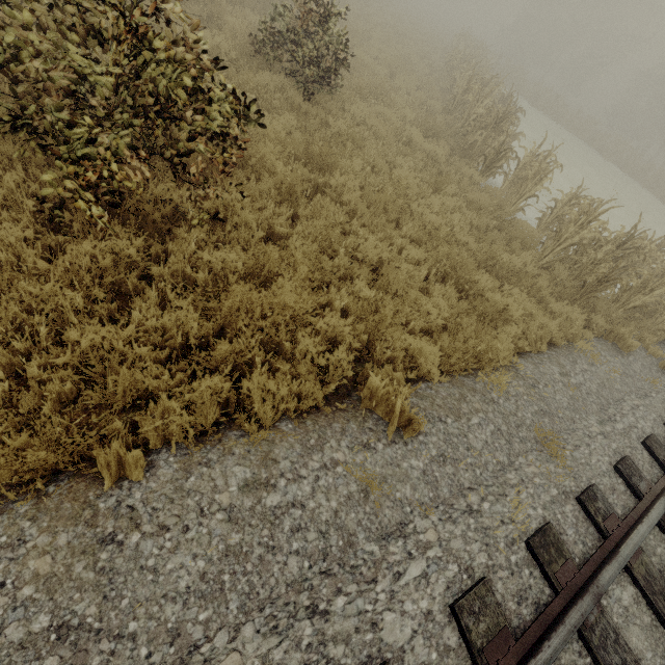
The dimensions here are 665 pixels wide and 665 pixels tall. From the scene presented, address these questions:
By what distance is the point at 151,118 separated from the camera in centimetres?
347

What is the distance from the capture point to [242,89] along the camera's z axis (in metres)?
6.70

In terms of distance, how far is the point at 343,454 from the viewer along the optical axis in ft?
9.65

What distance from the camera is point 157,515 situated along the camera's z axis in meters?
2.18

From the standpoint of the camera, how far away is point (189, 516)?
224cm

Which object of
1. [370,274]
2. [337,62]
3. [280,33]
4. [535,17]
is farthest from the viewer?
[535,17]

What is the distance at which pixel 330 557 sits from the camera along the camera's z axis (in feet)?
7.95

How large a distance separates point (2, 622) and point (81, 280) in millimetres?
2509

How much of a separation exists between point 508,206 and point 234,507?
9.40m

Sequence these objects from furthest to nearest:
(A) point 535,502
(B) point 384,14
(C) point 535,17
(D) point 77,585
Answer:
1. (C) point 535,17
2. (B) point 384,14
3. (A) point 535,502
4. (D) point 77,585

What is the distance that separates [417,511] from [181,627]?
1.89 meters

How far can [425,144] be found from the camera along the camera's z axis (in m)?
9.18

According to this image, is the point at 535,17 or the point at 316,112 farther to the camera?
the point at 535,17

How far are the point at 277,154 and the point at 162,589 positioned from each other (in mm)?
5424

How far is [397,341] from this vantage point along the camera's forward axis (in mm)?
4035

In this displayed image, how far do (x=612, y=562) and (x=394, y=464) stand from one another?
2073 mm

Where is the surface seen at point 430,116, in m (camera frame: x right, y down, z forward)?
(3.21, -7.06, 10.88)

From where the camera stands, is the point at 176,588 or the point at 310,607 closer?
the point at 176,588

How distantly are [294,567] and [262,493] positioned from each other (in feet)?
1.76

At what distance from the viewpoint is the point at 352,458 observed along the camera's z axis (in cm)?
295

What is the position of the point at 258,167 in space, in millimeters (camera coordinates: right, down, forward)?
(-1186, -2629, 5309)

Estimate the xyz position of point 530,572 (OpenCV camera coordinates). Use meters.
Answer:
(1.68, 2.04, 2.83)

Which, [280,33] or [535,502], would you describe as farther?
[280,33]
